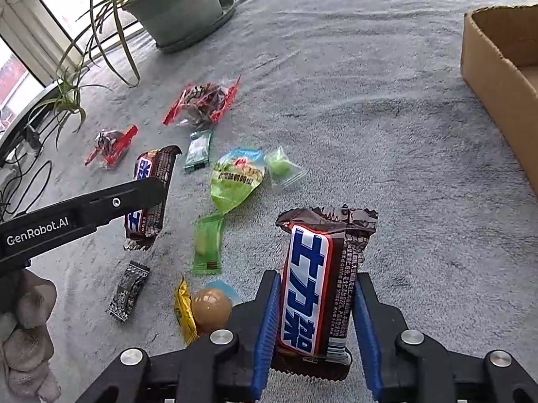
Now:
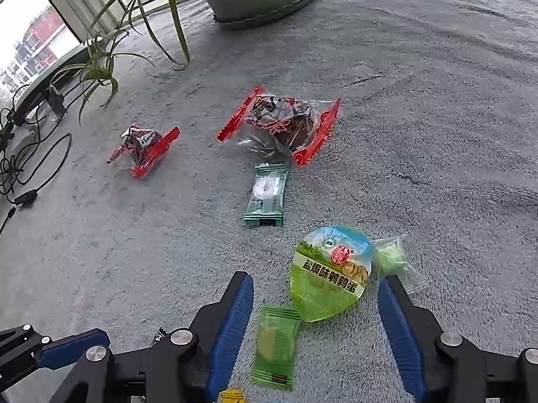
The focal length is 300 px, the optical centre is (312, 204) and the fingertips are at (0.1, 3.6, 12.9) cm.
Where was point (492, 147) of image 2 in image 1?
[357, 81]
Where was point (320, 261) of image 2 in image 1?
[228, 171]
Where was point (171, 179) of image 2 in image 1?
[134, 162]
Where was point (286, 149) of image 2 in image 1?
[207, 116]
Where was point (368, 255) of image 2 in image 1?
[261, 162]
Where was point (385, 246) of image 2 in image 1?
[272, 153]
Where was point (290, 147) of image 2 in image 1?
[209, 114]
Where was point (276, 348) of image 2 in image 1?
[207, 243]
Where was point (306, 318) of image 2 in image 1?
[223, 212]
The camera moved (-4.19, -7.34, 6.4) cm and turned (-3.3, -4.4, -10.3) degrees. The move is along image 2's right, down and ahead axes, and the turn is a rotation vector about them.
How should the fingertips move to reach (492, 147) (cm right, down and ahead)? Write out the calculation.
Match in image 1: (357, 81)
Lens distortion: too large to triangulate
Estimated depth ≈ 17.1 cm
Right of the camera ≈ 12.0 cm
Down from the camera ≈ -3.8 cm
From the fingertips = (right, down, depth) - fingertips = (12.0, -3.8, 17.1) - (0.1, 3.6, 12.9) = (11.9, -7.4, 4.2) cm
Between the fingers? no
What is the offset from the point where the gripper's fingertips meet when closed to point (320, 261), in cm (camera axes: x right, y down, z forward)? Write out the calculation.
Match in image 1: (228, 171)
Lens distortion: small
Without the rotation = (228, 171) rotated by (3.3, 4.4, 10.3) degrees = (260, 142)
Disparity in y = 142 - 261 = -119 px
Pixels from centre = 142 - 204 = -62 px
Depth = (focal length × move down - pixels from centre × move ahead) / disparity = (300 × (-7.34) - (-62) × 6.4) / (-119) = (-2202 - (-396.8)) / (-119) = -1805.2 / (-119) = 15.2 cm
Right of the camera = (x - centre x) × depth / focal length = (320 - 312) × 15.2 / 300 = 0.4 cm
Down from the camera = (y - centre y) × depth / focal length = (261 - 204) × 15.2 / 300 = 2.9 cm
From the fingertips = (right, down, depth) - fingertips = (0.4, 2.9, 15.2) - (0.1, 3.6, 12.9) = (0.3, -0.7, 2.3) cm
Between the fingers? no
